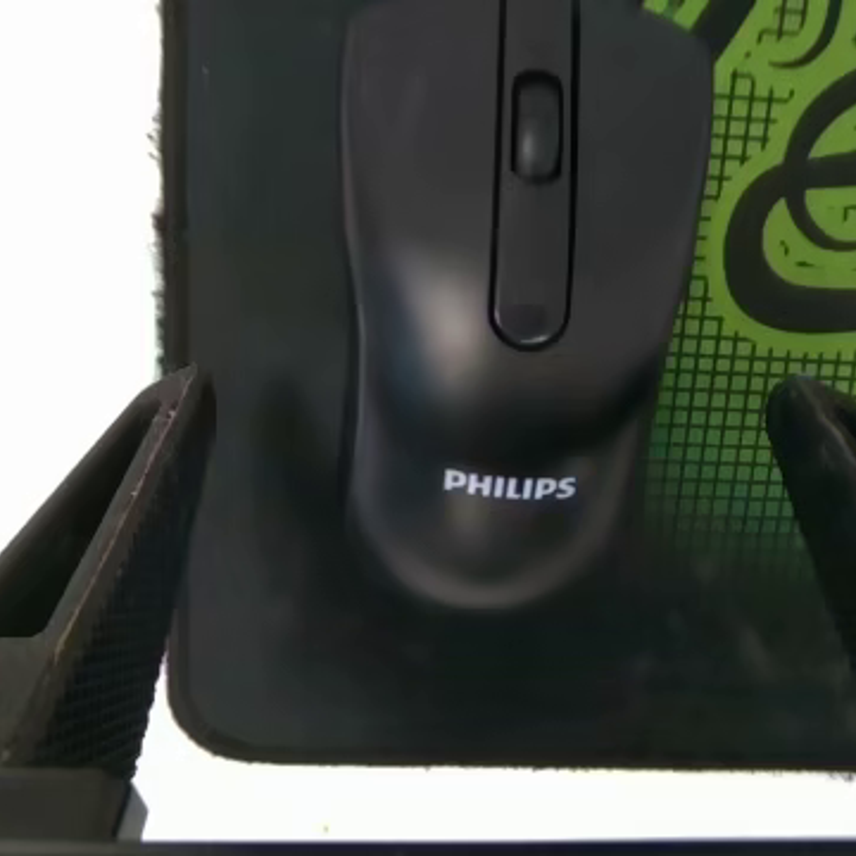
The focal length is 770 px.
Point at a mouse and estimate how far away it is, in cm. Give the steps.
Position in the image: (526, 103)
Endpoints: (353, 305), (678, 305)
Apparent span = 678 - 353 = 325 px
Real span: about 4.8 cm
Distance = focal length * real span / apparent span = 770 * 4.8 / 325 = 11.4 cm
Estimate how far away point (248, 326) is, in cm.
14.5
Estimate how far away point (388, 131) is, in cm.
10.9
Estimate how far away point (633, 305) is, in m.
0.111
